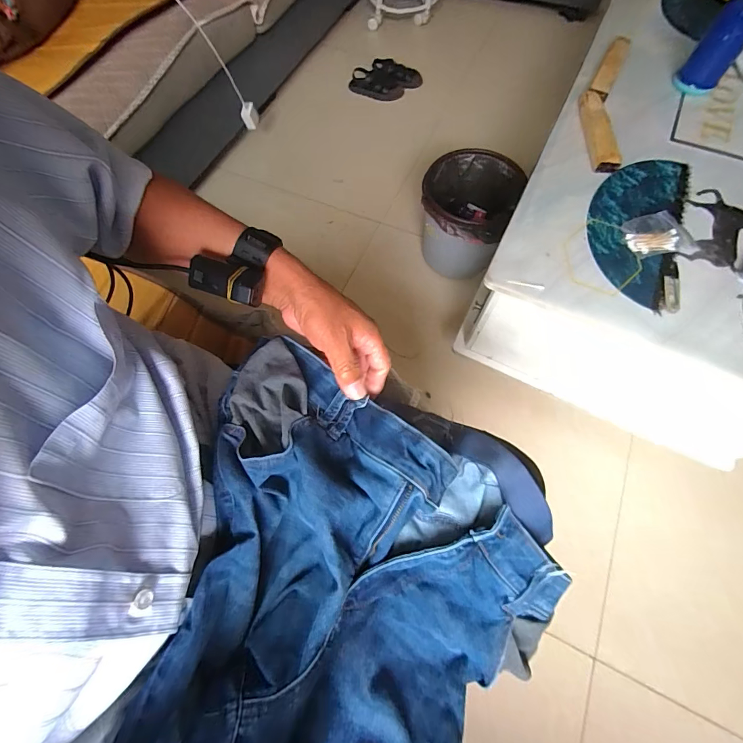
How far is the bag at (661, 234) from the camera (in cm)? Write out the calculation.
Endpoints: (624, 241), (696, 242)
Actual span ≈ 12.6 cm
Span in pixels = √((696 - 624)² + (242 - 241)²) = 72 px
Focal length ≈ 380 px
Distance = focal length × actual span / span in pixels = 380 × 12.6 / 72 = 66.5 cm
